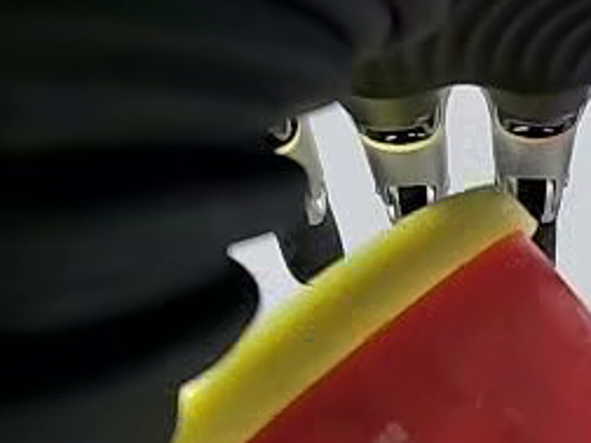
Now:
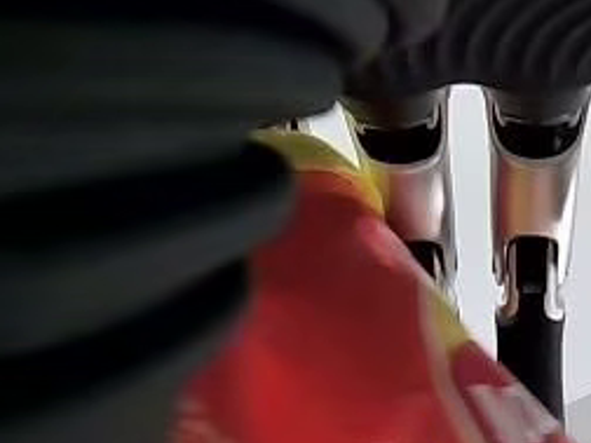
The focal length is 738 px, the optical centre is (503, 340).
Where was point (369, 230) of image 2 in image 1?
moved
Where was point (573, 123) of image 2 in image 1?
on the gripper
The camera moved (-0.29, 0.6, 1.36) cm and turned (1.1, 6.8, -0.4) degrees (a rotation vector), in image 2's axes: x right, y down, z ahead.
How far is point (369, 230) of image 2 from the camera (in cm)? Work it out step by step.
Same point in image 1: it moved, so can't triangulate
Estimated depth ≈ 8.9 cm
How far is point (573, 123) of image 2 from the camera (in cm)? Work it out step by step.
Same point in image 1: it moves with the camera, so can't triangulate
Estimated depth ≈ 13.4 cm
